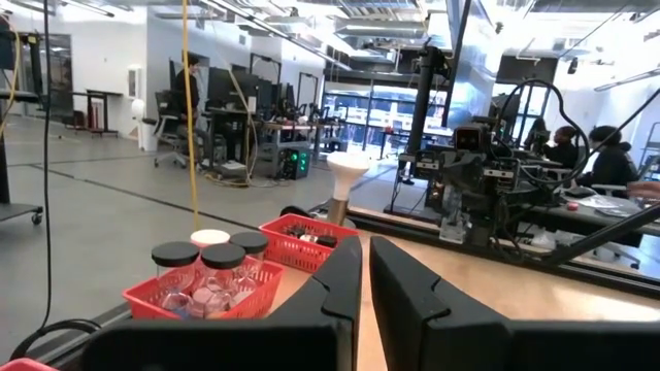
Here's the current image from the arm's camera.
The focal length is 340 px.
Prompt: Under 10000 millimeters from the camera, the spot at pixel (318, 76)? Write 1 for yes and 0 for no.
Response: 1

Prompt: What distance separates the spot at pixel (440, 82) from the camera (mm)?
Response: Looks like 1287 millimeters.

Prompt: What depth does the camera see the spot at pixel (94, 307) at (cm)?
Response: The spot at pixel (94, 307) sits about 167.7 centimeters away.

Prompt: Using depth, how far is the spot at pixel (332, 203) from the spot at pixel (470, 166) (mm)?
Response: They're about 300 millimeters apart.

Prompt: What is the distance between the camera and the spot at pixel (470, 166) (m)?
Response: I'd estimate 0.566 meters.

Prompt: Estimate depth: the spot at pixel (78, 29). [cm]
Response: Maybe 541.9 centimeters.

